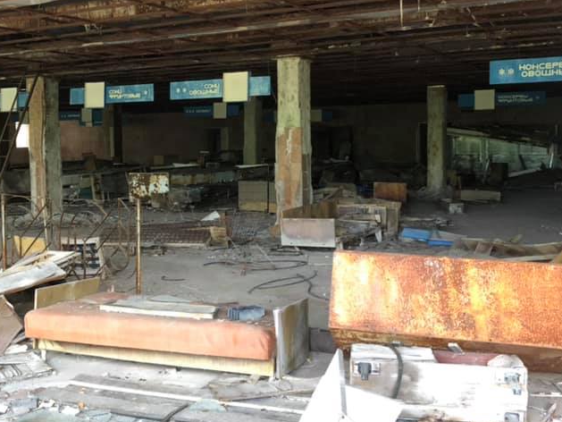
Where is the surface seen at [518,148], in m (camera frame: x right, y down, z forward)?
(11.06, -2.92, 31.45)

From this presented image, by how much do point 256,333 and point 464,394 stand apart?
6.22 ft

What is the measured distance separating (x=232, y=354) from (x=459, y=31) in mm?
8413

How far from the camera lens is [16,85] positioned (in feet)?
68.0

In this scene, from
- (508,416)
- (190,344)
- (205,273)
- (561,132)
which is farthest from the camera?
(561,132)

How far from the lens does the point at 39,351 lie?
708cm

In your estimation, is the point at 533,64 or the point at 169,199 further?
the point at 169,199

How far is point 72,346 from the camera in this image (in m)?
6.99

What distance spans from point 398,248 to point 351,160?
63.8 ft

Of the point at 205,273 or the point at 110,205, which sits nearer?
the point at 205,273

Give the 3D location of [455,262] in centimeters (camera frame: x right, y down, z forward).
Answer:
(151, 44, 588)

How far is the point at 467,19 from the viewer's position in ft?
35.4

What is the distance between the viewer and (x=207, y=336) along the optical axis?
250 inches

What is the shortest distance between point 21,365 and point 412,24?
8078 mm

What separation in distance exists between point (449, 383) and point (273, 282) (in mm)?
5411

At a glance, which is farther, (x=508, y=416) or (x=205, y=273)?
(x=205, y=273)

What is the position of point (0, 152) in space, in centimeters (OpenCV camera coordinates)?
(-1332, -277, 3076)

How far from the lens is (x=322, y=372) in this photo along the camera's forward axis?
6.58 metres

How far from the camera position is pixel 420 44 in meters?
13.5

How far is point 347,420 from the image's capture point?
11.5 ft

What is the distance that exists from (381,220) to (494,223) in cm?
382

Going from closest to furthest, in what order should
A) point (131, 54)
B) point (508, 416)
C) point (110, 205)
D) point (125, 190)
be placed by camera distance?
1. point (508, 416)
2. point (131, 54)
3. point (110, 205)
4. point (125, 190)

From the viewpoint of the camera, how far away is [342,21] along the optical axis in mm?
11060
